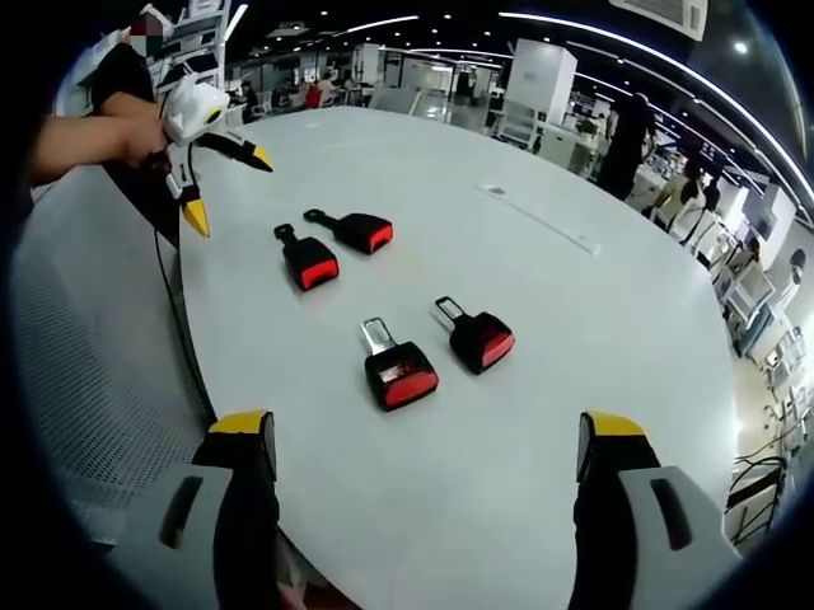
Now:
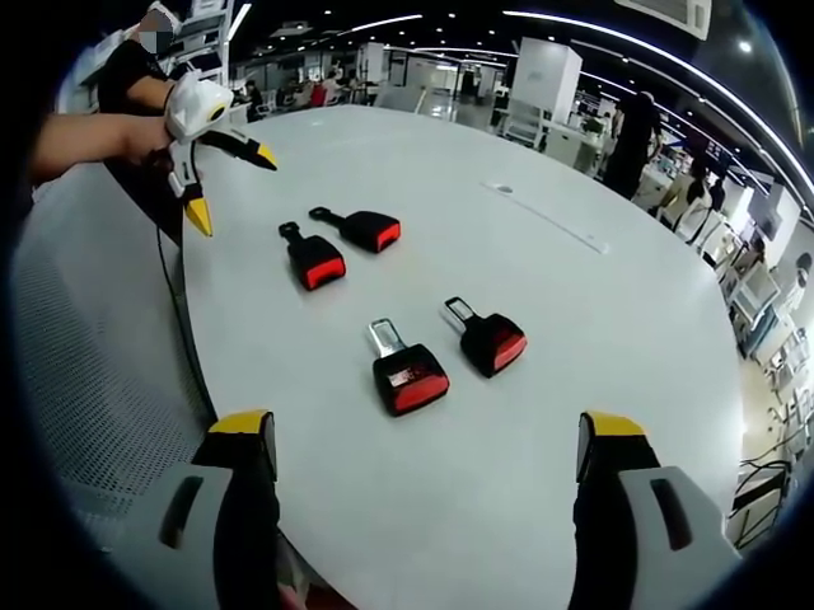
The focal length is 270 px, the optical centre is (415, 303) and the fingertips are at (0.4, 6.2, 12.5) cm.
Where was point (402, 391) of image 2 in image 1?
[392, 387]
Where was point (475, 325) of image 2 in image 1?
[464, 324]
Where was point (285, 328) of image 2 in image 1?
[280, 328]
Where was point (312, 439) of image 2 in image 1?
[306, 435]
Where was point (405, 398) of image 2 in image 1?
[395, 394]
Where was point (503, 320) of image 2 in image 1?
[491, 319]
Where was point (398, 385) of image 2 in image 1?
[388, 381]
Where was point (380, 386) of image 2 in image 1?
[372, 383]
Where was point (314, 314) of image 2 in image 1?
[309, 314]
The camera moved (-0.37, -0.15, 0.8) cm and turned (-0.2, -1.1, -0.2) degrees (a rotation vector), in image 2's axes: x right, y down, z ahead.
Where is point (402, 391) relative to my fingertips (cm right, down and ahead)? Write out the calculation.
Same point in image 1: (392, 387)
Lens distortion: small
Without the rotation = (392, 387) rotated by (0.2, 1.1, 0.2) degrees = (397, 386)
Parallax in x = 397 − 402 = -5 px, too small to triangulate
Depth ≈ 20.2 cm
Right of the camera ≈ -1.0 cm
Down from the camera ≈ 6.9 cm
From the fingertips = (right, down, depth) − fingertips = (-1.0, 6.9, 20.2) − (0.4, 6.2, 12.5) = (-1.4, 0.7, 7.7) cm
Would closing now pinch that exact spot? no
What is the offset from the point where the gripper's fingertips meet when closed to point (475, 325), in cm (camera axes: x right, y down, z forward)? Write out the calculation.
Same point in image 1: (464, 324)
Lens distortion: small
Without the rotation = (464, 324) rotated by (0.2, 1.1, 0.2) degrees = (469, 323)
Parallax in x = 469 − 475 = -6 px, too small to triangulate
Depth ≈ 26.5 cm
Right of the camera ≈ 6.0 cm
Down from the camera ≈ 2.3 cm
From the fingertips = (right, down, depth) − fingertips = (6.0, 2.3, 26.5) − (0.4, 6.2, 12.5) = (5.6, -3.9, 14.0) cm
Would closing now pinch that exact spot? no
